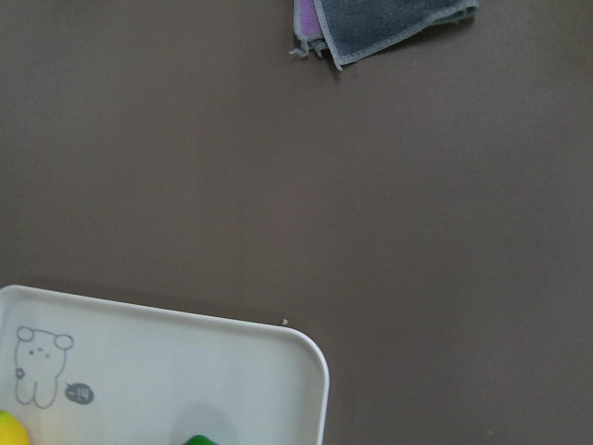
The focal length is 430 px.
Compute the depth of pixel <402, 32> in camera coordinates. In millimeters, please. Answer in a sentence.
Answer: The estimated depth of pixel <402, 32> from the camera is 308mm.
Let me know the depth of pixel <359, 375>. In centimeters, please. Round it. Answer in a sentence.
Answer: Measured from the camera, pixel <359, 375> is 29cm away.
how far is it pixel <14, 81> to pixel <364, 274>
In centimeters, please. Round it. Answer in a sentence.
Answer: The real-world distance between pixel <14, 81> and pixel <364, 274> is approximately 38cm.
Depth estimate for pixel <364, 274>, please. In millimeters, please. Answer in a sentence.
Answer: The distance from the camera to pixel <364, 274> is 302mm.
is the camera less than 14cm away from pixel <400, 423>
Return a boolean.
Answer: False
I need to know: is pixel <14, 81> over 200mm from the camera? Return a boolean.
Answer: True
